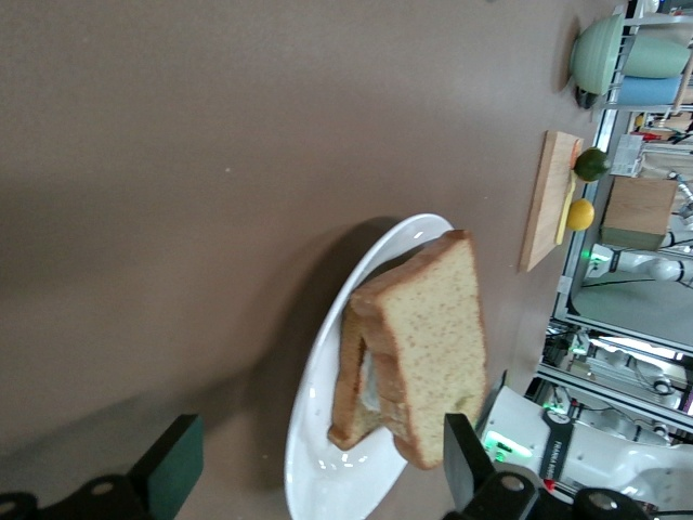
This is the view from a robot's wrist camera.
Q: Going sideways, which direction moves the gripper toward the bread at (419, 311): right or left?
A: right
Q: Vertically in the frame, which direction is the plate at (330, 482) from the bread at (419, 311): down or up?
A: down
